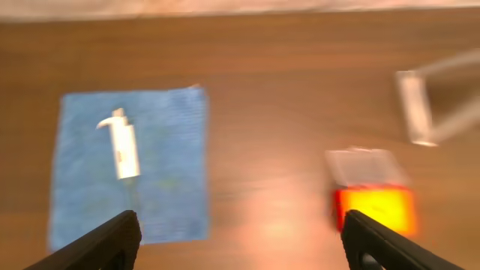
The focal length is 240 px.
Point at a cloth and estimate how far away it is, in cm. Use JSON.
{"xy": [172, 180], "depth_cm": 49.2}
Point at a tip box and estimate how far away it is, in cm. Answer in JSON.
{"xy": [373, 208], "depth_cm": 44.2}
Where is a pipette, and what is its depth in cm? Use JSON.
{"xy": [124, 147], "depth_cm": 50.0}
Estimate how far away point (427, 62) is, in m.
0.59
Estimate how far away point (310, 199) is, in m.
0.50
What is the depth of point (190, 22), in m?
0.58
